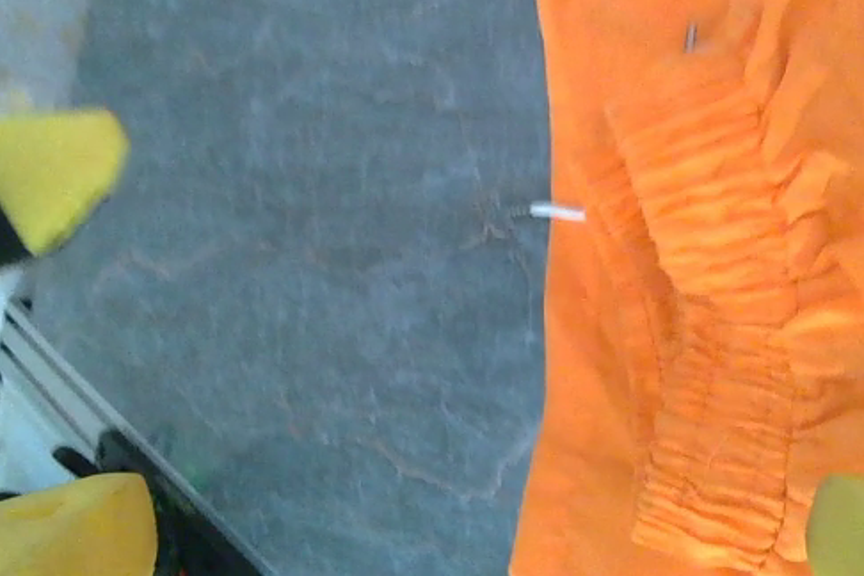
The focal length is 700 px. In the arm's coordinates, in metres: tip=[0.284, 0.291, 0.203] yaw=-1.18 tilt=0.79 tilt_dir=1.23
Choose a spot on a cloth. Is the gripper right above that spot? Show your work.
Cloth: pixel (795, 292)
Where the gripper would land: (769, 380)
Error right in the image ≈ 0.008 m
Error up in the image ≈ 0.026 m
Image right, in the arm's axes = (cos(yaw), sin(yaw)) = (cos(-1.18), sin(-1.18)) = (0.381, -0.925)
Image up, in the arm's axes = (-sin(yaw), cos(yaw)) = (0.925, 0.381)
Move = error right * image right + error up * image up = 0.008 * (0.381, -0.925) + 0.026 * (0.925, 0.381) = (0.027, 0.003) m
Target = tip + move = (0.284, 0.291) + (0.027, 0.003) = (0.311, 0.294) m
Distance to move = sqrt(0.027^2 + 0.003^2) = 0.027 m
Lined up (within 0.02 m)? 0.027 >= 0.02, so no
